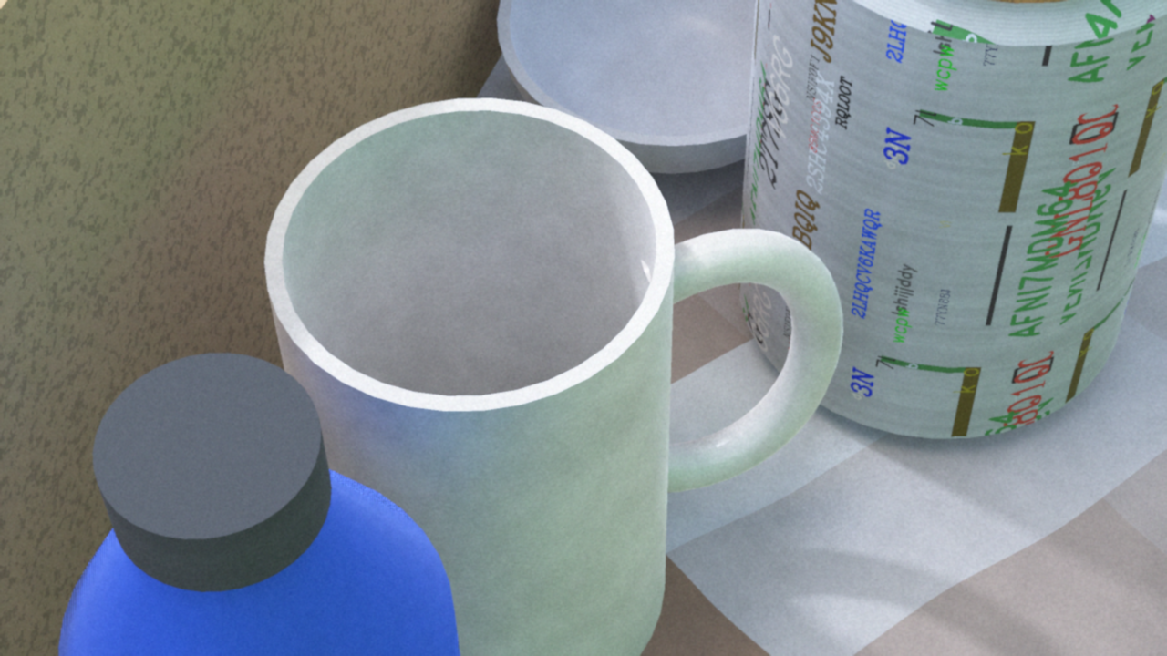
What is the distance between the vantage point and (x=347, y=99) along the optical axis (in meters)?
0.458

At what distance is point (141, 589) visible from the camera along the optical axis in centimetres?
29.0

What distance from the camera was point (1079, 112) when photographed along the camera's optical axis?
387mm

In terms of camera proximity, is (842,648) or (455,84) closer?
(842,648)

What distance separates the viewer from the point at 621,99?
0.534 m

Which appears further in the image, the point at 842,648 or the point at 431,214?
the point at 842,648

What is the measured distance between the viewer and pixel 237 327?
43.6cm

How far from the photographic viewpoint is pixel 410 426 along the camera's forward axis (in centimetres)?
35.0

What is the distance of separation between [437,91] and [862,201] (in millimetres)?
135

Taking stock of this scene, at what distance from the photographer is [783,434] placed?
1.411 ft

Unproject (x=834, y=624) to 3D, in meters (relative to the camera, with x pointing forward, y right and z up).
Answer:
(0.444, 0.053, -0.062)

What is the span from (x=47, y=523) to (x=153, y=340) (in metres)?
0.041

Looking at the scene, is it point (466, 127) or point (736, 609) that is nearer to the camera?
point (466, 127)

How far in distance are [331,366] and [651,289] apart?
55 mm

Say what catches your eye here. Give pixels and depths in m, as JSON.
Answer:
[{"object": "mug", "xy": [513, 301], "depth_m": 0.429}]

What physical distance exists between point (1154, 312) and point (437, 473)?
0.688 ft

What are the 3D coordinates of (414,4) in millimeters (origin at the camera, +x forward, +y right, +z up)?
(480, -38, 73)

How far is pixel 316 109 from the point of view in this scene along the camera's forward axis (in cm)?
44.3
